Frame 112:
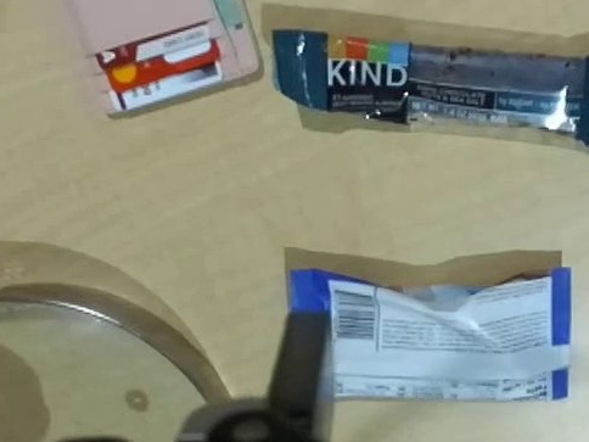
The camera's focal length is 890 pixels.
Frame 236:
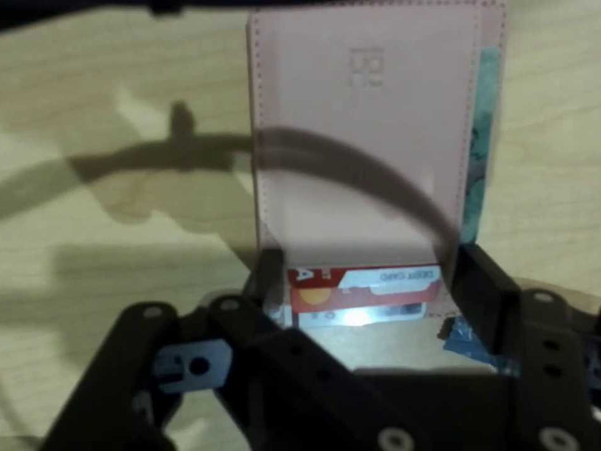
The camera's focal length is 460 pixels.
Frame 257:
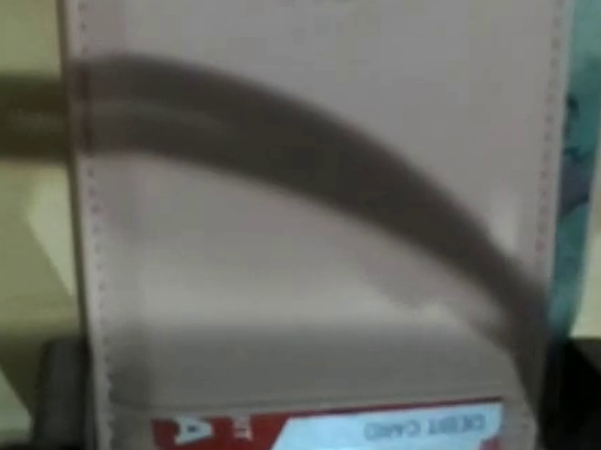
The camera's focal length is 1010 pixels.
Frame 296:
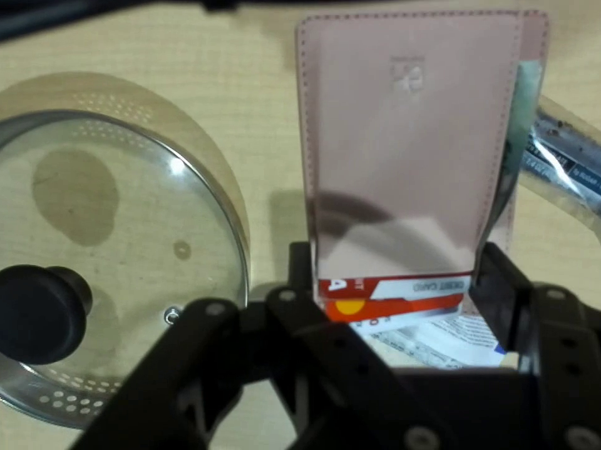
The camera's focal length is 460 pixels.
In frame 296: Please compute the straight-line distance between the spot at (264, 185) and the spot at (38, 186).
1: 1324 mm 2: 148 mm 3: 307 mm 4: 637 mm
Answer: 2
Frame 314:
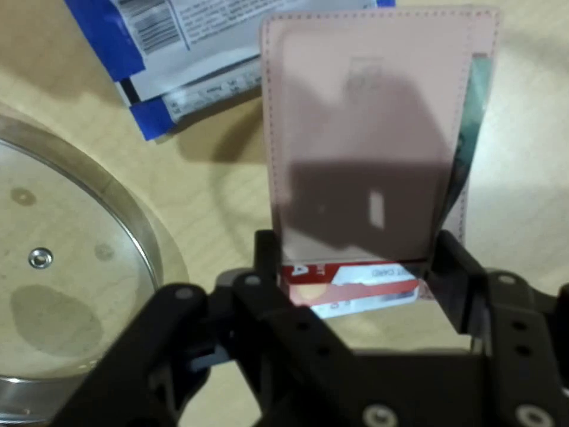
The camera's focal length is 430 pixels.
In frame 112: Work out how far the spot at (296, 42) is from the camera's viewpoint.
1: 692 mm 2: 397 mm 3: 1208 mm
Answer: 2
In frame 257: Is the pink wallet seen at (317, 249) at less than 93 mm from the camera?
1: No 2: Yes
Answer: 1
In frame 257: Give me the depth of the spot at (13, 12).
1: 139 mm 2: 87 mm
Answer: 1
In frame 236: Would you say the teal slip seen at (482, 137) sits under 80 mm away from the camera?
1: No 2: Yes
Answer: 1
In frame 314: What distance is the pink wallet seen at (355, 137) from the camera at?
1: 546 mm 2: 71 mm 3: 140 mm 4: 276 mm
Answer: 3
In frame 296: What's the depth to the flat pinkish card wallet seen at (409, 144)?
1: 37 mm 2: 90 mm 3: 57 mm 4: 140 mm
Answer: 4
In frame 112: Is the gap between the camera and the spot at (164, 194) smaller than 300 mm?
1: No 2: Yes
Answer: 1
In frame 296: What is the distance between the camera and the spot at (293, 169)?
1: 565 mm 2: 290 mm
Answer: 2
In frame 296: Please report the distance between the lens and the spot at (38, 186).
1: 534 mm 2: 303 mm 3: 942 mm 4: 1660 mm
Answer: 2
